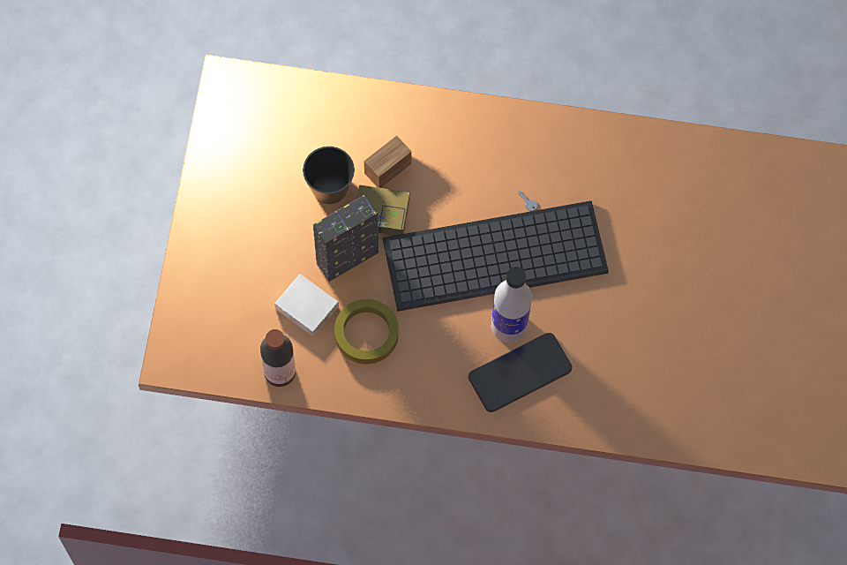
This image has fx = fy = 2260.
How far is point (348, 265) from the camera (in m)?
3.746
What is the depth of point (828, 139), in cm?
471.2
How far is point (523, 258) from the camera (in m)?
3.761
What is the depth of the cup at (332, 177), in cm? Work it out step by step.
True span ≈ 9.5 cm
Edges: (318, 148), (342, 198)
Span in the image = √((342 − 318)² + (198 − 148)²) = 55 px
Distance from the camera = focal length × true span / span in the image = 2260 × 9.5 / 55 = 390.4 cm
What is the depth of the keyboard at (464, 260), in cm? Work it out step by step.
True span ≈ 35.6 cm
Edges: (390, 274), (600, 236)
Span in the image = √((600 − 390)² + (274 − 236)²) = 213 px
Distance from the camera = focal length × true span / span in the image = 2260 × 35.6 / 213 = 377.7 cm
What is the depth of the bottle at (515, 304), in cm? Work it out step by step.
True span ≈ 5.7 cm
Edges: (494, 302), (530, 306)
Span in the image = √((530 − 494)² + (306 − 302)²) = 36 px
Distance from the camera = focal length × true span / span in the image = 2260 × 5.7 / 36 = 357.8 cm
